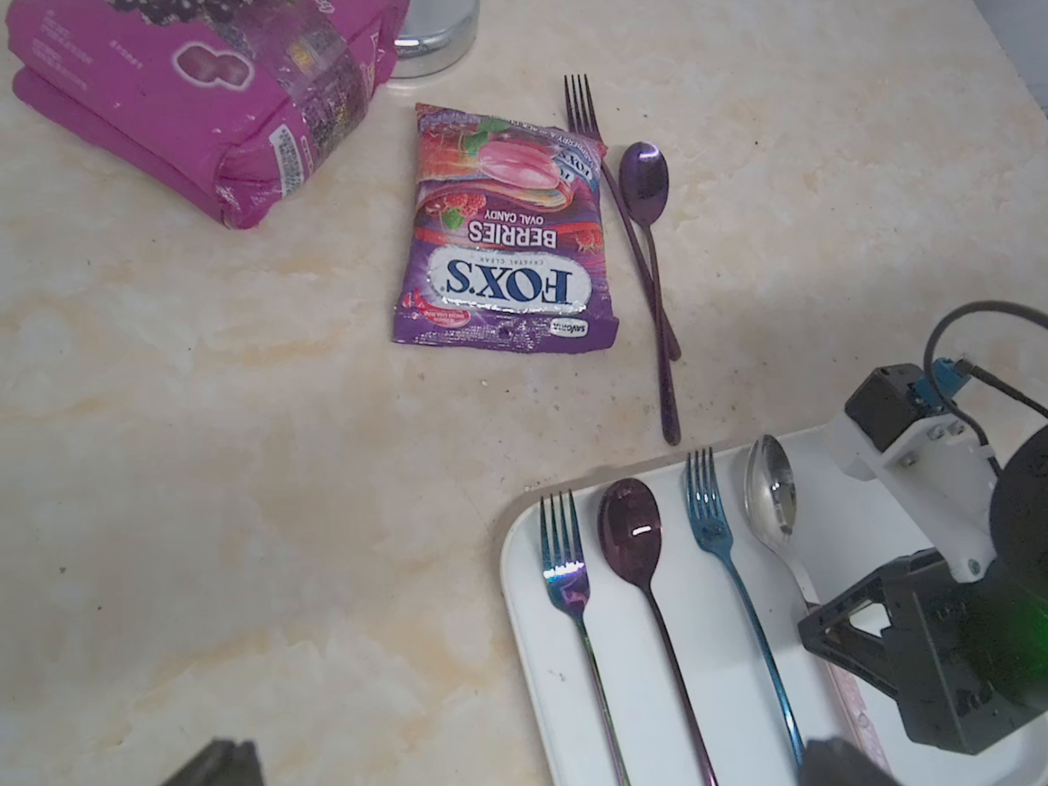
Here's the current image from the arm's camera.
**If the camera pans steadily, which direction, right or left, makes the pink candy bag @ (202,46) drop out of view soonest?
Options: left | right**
right

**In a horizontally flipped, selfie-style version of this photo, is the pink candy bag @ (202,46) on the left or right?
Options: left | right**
right

